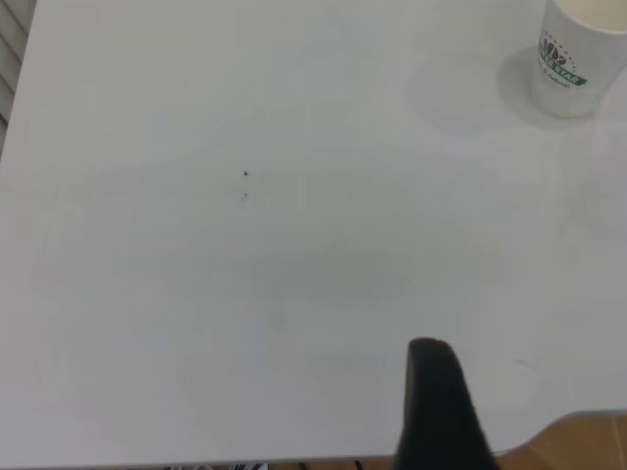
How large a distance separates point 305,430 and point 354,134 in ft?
0.83

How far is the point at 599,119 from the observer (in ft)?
1.85

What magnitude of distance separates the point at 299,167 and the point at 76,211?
19.0cm

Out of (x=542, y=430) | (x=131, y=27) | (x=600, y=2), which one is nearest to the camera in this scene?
(x=542, y=430)

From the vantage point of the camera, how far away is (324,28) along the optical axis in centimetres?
62.7

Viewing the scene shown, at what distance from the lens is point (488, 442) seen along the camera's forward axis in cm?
45.7

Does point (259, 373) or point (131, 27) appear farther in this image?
point (131, 27)

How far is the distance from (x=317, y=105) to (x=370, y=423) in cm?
28.0

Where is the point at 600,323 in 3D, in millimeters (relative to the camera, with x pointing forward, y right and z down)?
(489, 211, 65)

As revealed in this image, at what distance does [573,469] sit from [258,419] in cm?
85.1

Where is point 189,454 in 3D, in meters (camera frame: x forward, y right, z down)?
(0.464, -0.087, 0.154)

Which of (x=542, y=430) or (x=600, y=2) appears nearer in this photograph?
(x=542, y=430)

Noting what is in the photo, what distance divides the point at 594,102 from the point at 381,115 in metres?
0.17

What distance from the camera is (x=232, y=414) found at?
47.5 centimetres

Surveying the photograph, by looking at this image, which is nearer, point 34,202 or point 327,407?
point 327,407

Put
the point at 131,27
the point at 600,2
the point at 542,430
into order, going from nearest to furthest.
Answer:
the point at 542,430 → the point at 600,2 → the point at 131,27

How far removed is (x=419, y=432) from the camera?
0.09 meters

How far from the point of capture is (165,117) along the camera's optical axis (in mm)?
593

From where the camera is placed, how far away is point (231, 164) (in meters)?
0.57

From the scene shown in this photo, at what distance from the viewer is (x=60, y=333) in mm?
509

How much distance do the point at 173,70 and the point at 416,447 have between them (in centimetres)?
57.6

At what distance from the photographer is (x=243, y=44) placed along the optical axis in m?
0.62

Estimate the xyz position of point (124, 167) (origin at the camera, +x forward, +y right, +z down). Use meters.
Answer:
(0.572, -0.164, -0.059)
